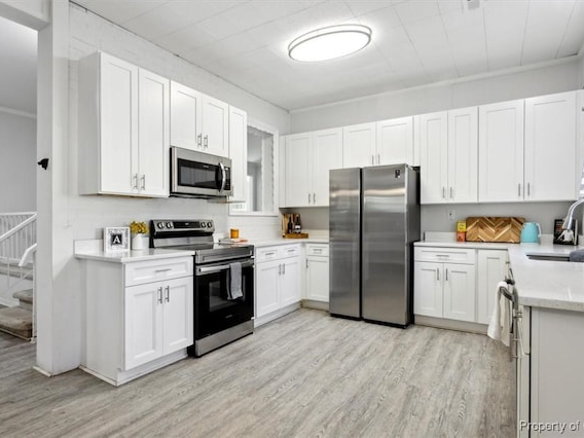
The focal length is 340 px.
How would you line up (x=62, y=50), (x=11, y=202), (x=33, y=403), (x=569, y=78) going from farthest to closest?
(x=11, y=202)
(x=569, y=78)
(x=62, y=50)
(x=33, y=403)

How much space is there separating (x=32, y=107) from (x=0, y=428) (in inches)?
204

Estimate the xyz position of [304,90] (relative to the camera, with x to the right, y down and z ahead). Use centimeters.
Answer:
(18, -170, 457)

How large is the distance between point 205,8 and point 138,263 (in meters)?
2.09

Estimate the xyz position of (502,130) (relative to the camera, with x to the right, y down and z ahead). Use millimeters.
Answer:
(2236, -945, 3597)

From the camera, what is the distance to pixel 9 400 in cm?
228

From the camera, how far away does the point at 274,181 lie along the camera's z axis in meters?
4.98

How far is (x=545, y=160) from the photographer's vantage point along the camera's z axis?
341 centimetres

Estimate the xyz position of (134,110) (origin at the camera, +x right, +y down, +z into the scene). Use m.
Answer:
(-1.28, -0.89, 2.85)

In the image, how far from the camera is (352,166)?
14.7 ft

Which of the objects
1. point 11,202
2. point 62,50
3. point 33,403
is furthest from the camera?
point 11,202

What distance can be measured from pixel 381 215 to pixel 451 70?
6.07ft

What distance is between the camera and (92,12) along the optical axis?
9.45 ft

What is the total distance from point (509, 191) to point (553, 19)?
1.58m

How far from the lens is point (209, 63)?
3.80m

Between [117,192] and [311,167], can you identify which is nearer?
[117,192]

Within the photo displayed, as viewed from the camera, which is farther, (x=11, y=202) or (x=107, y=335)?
(x=11, y=202)

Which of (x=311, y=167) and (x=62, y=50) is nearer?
(x=62, y=50)

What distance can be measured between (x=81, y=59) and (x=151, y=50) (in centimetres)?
79

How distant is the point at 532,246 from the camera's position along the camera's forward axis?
3332mm

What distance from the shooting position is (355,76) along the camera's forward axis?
13.4 ft

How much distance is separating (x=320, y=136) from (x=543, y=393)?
158 inches

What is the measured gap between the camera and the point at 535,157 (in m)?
3.45
